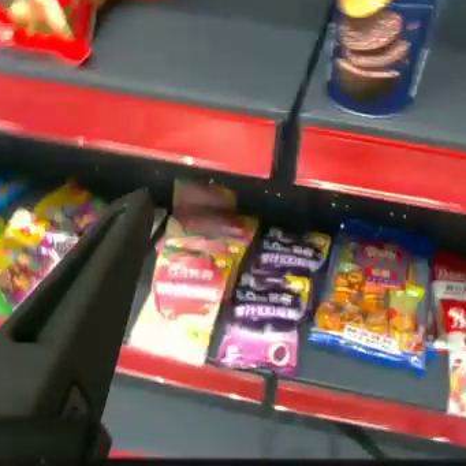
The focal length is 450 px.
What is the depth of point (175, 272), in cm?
65.9
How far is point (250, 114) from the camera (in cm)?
30.4
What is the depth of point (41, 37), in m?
0.33
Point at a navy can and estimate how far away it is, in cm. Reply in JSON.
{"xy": [388, 3], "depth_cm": 25.4}
